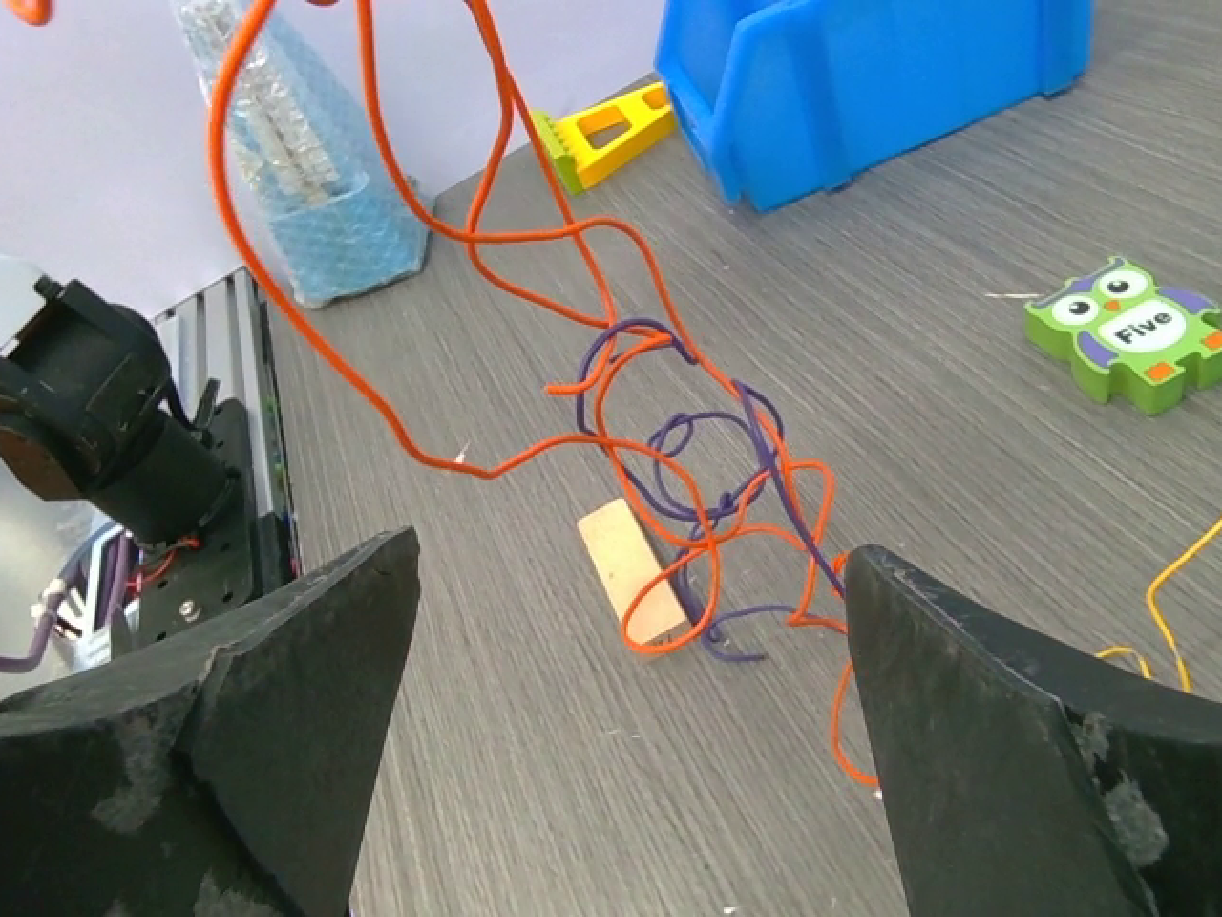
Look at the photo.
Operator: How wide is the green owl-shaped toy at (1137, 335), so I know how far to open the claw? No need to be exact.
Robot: 6 cm
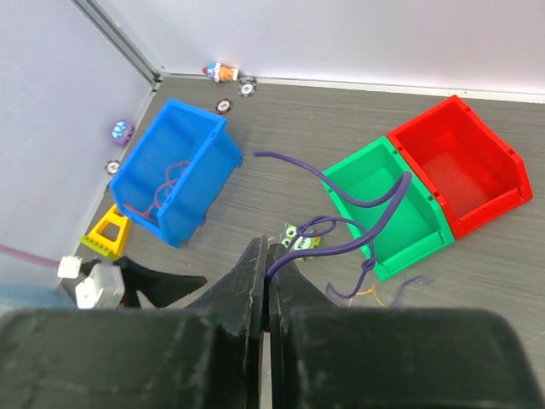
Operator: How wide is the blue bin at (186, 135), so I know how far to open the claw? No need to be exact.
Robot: 18 cm
